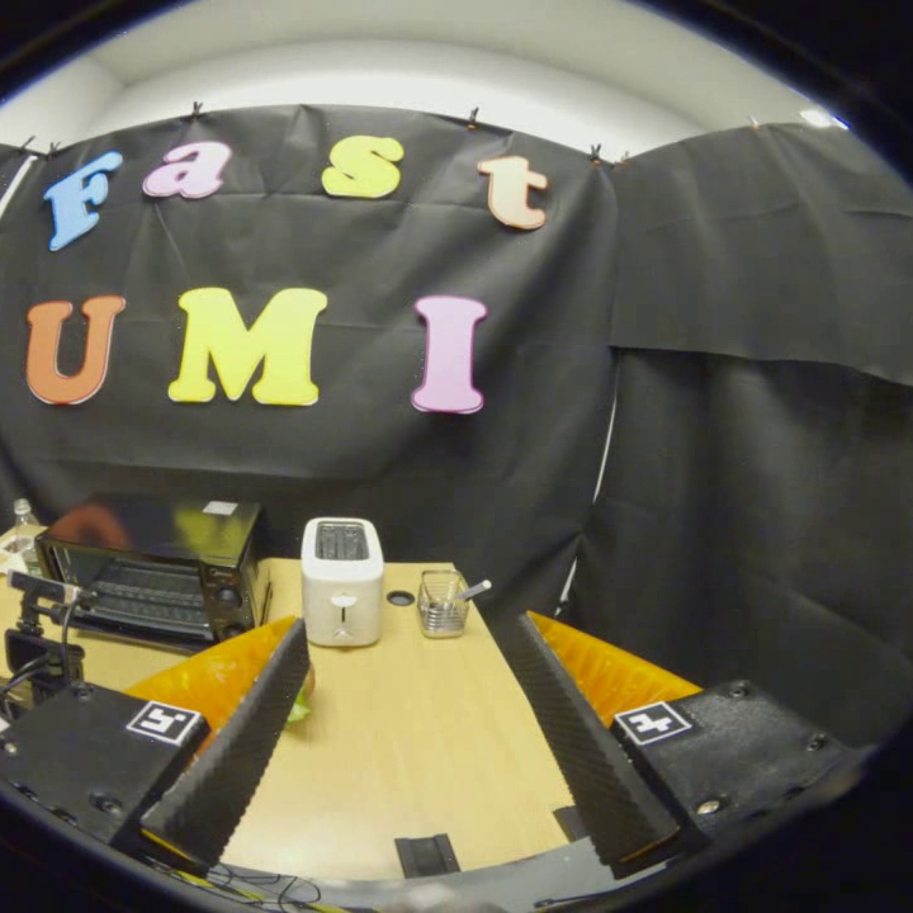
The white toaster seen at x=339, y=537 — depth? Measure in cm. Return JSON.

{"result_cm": 67.0}

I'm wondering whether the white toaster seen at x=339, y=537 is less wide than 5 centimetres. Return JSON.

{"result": false}

